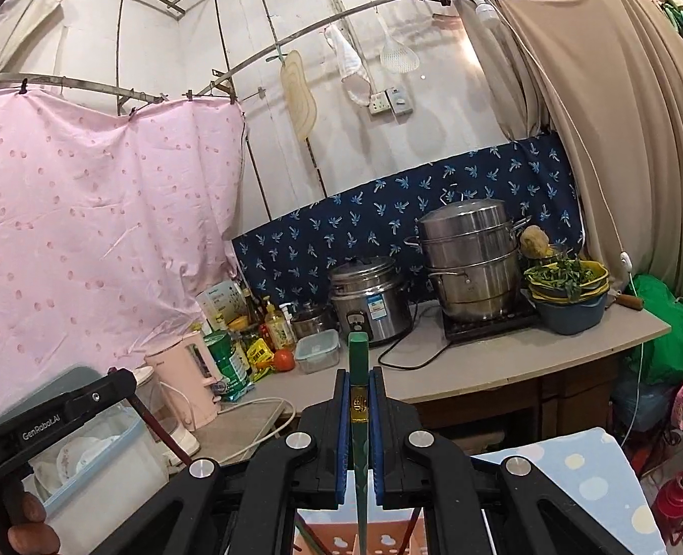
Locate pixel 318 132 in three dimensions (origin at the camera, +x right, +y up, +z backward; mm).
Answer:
(-107, 631, -1259)

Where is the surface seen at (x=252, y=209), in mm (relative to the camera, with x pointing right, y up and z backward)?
(-421, 324, -1411)

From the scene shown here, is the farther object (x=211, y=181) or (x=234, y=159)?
(x=234, y=159)

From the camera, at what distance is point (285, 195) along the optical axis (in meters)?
1.359

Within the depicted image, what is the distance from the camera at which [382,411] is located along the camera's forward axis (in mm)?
88

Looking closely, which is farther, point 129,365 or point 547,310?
point 129,365

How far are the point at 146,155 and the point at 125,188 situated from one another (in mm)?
183

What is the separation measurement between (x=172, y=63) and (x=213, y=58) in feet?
0.712

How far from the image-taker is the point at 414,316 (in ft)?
3.702

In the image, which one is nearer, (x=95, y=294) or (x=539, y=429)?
(x=95, y=294)

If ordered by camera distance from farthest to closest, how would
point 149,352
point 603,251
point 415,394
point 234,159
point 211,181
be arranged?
1. point 234,159
2. point 211,181
3. point 603,251
4. point 149,352
5. point 415,394

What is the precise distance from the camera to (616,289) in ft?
2.359

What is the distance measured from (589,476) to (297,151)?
1442 mm

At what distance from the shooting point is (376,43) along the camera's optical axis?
109.1 cm

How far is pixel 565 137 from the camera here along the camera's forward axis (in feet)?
2.620

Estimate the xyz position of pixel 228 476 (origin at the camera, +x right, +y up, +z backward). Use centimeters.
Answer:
(-3.1, -5.1, -6.6)

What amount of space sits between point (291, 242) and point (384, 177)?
46.8 cm

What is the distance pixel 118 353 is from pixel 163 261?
39.4cm

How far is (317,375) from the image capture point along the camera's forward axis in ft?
3.020

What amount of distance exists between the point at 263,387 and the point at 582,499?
91.4cm

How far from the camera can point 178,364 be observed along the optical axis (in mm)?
724

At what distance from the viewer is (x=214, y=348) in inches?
34.25

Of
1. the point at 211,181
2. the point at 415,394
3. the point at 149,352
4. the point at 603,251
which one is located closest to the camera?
the point at 415,394
